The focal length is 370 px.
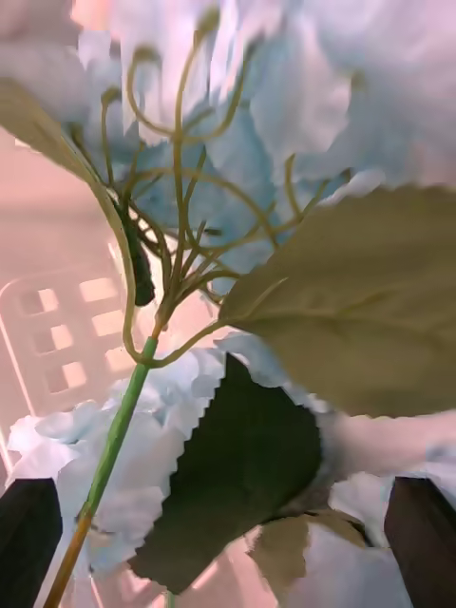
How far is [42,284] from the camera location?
0.760 feet

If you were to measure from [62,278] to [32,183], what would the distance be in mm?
60

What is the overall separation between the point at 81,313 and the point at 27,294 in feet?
0.111

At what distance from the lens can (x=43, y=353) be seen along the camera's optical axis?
221 millimetres

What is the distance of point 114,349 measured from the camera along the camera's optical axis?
248 millimetres

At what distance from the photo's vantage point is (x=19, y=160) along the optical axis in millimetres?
201

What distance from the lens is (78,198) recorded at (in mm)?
240

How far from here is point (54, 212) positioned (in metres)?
0.240

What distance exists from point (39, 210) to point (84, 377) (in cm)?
10.9

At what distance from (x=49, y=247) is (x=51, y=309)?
0.137 ft

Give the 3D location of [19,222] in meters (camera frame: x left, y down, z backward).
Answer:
(0.129, -0.051, -0.231)

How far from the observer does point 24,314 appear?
0.221 meters

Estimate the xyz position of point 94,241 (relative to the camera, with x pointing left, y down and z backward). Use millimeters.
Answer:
(92, -44, -260)

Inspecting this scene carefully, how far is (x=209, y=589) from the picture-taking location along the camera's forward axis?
24.3 centimetres

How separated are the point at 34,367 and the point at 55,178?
4.44 inches

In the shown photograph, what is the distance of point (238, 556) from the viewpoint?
0.249 metres

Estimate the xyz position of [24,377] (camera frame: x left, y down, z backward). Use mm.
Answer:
(116, 42, -213)
